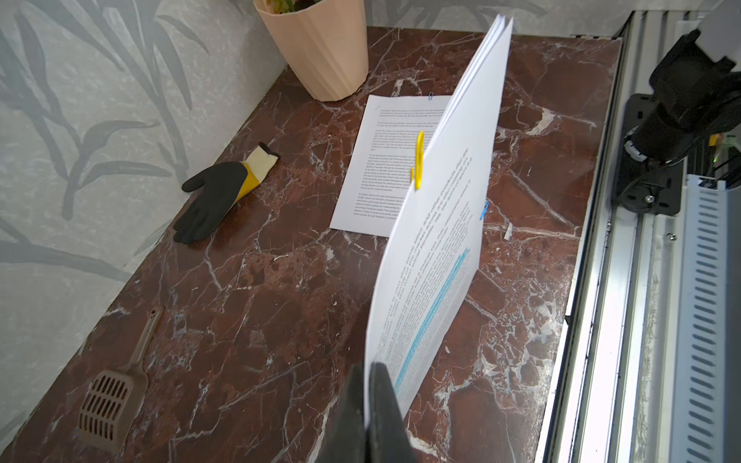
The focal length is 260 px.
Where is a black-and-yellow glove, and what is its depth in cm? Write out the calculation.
Position in the image: (227, 180)
Edge pixels: (176, 230), (261, 143)
Apparent size = √((261 - 176)² + (230 - 143)²) = 122 px
True size ≈ 23.6 cm
Distance = focal length × true size / apparent size = 260 × 23.6 / 122 = 50.3 cm
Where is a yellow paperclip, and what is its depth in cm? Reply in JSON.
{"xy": [418, 177], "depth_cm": 8.8}
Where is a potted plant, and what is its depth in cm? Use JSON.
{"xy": [317, 29], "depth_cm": 44.1}
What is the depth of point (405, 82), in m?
0.56
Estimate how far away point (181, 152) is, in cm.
55.7
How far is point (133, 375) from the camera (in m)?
0.41
